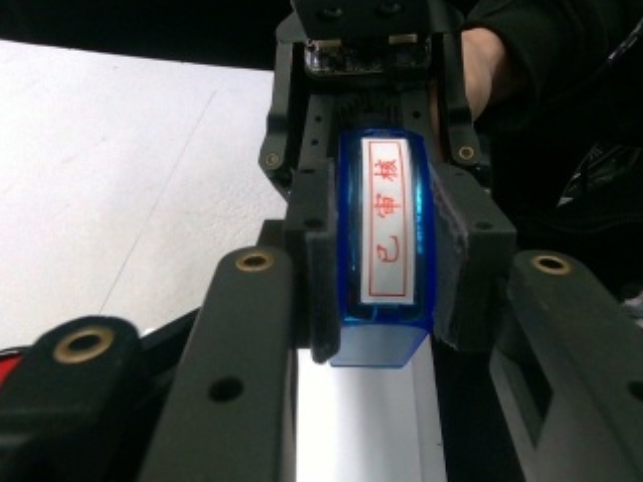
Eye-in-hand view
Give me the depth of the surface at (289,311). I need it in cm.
6.8 cm
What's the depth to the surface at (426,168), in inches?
4.3 in
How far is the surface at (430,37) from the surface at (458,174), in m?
0.091 m
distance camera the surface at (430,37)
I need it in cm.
17.0 cm
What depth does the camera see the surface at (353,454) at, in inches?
8.6 in
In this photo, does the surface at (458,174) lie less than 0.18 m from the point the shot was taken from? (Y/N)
Y
